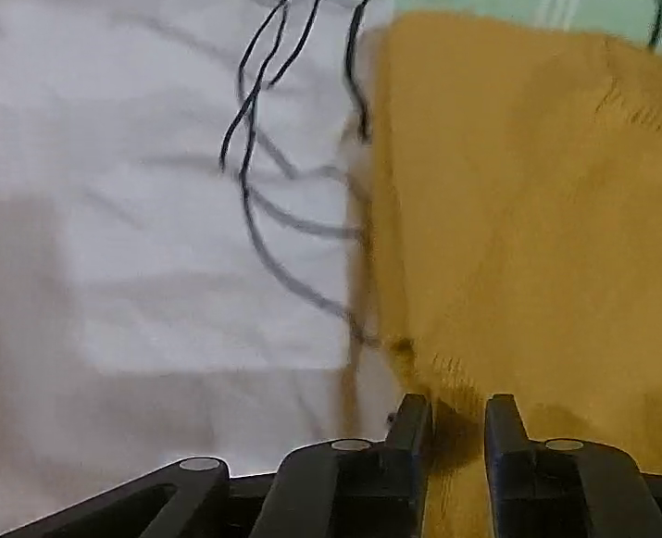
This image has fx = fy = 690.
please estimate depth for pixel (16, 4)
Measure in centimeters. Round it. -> About 24 centimeters
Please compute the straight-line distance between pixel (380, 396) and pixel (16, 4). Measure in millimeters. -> About 205 millimeters
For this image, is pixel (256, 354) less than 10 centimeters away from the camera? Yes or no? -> No
